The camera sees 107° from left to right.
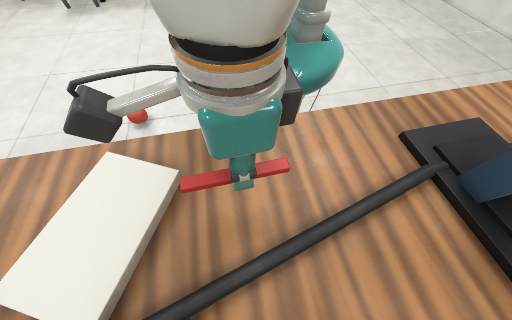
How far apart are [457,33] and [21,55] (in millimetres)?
5272

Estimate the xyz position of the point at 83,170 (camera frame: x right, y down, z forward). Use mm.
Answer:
(-312, 19, 342)

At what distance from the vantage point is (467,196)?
321 millimetres

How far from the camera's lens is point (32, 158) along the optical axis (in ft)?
1.15

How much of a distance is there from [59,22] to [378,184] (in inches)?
149.60

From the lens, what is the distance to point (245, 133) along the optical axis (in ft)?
0.40

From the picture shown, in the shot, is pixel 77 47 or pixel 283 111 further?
pixel 77 47

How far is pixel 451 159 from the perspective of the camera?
34.7 centimetres

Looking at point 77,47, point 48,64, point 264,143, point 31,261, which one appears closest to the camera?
point 264,143

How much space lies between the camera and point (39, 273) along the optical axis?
0.24m

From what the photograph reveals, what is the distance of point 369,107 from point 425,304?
37.9 centimetres

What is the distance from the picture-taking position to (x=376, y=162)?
37.2 cm

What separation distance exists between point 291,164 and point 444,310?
0.945 feet

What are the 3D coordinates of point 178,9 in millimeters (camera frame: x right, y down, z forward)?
(-31, -61, 77)

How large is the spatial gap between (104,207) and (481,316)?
1.788 ft

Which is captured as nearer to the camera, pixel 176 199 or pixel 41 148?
pixel 176 199

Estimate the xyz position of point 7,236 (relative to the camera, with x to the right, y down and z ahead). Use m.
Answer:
(-0.370, 0.114, 0.282)

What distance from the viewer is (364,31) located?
2.51m

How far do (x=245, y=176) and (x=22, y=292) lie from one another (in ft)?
1.01

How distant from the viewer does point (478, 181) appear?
1.008 feet

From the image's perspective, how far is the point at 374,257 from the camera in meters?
0.28

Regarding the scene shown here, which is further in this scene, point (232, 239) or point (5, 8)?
point (5, 8)

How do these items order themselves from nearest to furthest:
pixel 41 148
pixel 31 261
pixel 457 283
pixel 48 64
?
pixel 31 261 → pixel 457 283 → pixel 41 148 → pixel 48 64
